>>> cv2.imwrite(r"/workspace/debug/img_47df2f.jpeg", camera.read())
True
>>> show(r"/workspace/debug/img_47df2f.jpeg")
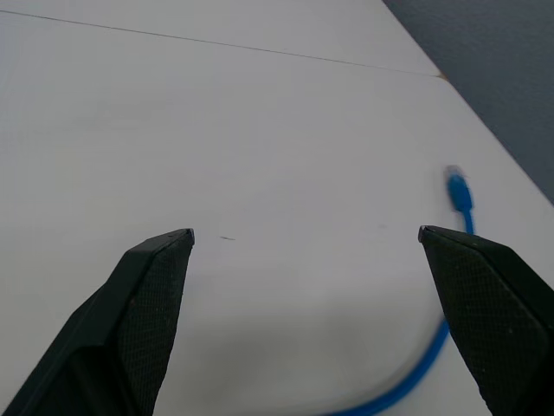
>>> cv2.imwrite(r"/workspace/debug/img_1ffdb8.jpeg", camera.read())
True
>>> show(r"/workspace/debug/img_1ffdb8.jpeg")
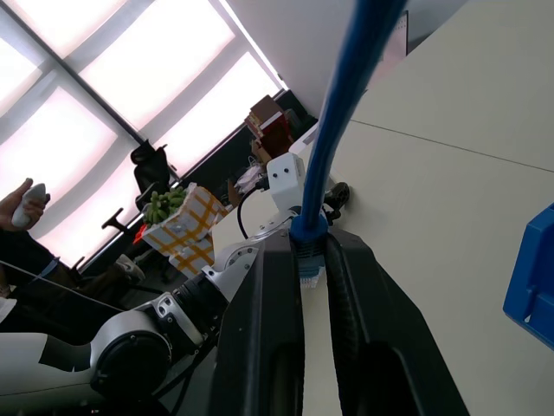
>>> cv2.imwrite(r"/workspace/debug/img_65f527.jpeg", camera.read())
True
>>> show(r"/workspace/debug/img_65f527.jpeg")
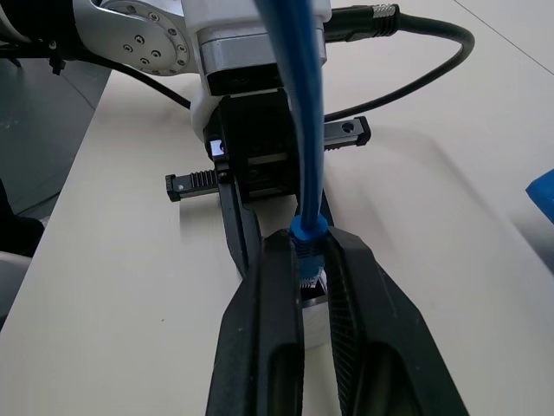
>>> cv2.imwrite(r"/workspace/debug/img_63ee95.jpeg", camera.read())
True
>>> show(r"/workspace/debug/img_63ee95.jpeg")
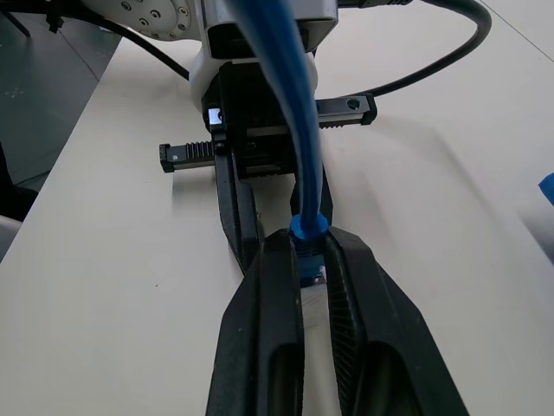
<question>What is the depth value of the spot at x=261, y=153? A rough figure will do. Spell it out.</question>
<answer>sixteen centimetres</answer>
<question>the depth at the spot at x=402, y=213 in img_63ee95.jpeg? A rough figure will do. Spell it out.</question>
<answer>twenty centimetres</answer>
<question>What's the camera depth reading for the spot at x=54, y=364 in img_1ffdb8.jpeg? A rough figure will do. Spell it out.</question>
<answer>twenty-nine centimetres</answer>
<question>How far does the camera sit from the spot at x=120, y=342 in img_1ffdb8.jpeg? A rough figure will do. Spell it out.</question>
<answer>twenty-nine centimetres</answer>
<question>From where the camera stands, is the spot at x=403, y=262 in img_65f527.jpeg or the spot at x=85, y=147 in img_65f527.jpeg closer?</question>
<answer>the spot at x=403, y=262 in img_65f527.jpeg</answer>
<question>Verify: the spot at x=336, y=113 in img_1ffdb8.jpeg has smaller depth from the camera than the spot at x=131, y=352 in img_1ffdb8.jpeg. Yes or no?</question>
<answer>yes</answer>
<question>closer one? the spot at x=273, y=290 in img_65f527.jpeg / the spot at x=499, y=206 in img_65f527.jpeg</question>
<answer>the spot at x=273, y=290 in img_65f527.jpeg</answer>
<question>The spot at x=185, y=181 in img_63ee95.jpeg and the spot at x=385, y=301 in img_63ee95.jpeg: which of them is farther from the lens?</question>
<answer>the spot at x=185, y=181 in img_63ee95.jpeg</answer>
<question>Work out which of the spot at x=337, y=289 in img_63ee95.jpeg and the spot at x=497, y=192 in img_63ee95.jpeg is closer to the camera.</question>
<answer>the spot at x=337, y=289 in img_63ee95.jpeg</answer>
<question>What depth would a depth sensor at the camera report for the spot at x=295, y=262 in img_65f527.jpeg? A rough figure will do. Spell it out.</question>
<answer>eight centimetres</answer>
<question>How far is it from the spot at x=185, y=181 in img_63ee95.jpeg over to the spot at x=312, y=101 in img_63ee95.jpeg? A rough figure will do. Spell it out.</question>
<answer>fifteen centimetres</answer>
